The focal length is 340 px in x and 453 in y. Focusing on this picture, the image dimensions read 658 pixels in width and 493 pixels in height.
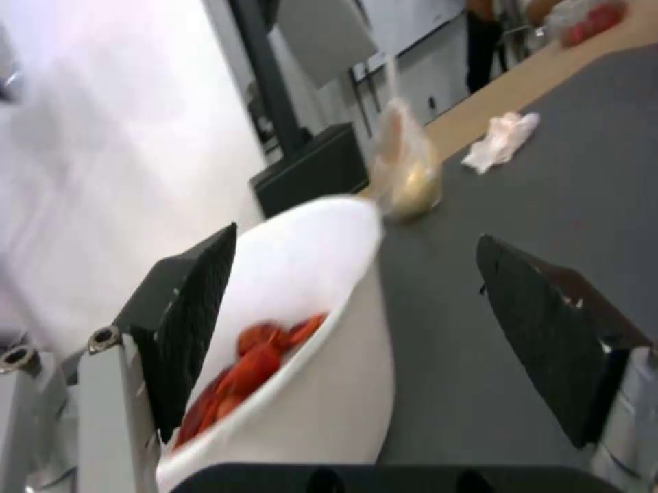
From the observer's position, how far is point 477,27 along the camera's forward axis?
2.418 meters

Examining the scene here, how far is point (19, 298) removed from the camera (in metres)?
0.681

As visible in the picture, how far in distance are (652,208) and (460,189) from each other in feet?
0.626

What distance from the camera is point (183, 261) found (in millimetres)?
100

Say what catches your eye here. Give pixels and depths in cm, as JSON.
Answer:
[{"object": "bowl", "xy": [322, 383], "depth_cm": 15.7}]

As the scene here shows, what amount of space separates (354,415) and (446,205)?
285 millimetres

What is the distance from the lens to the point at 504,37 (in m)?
2.142

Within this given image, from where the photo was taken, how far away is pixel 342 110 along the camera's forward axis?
10.000 ft

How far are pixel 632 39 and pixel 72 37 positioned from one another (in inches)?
38.12

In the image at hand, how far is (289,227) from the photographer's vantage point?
32.2cm

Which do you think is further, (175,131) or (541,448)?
(175,131)

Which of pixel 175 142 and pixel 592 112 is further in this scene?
pixel 175 142

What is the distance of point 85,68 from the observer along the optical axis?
2.046 ft

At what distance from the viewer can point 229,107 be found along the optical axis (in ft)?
2.252

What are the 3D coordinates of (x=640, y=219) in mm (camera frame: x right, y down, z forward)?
(232, -16, 243)

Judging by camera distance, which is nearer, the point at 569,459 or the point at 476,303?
the point at 569,459

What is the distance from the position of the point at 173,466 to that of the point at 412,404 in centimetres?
14.9

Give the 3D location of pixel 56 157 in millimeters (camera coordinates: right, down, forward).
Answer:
(-528, -133, 644)
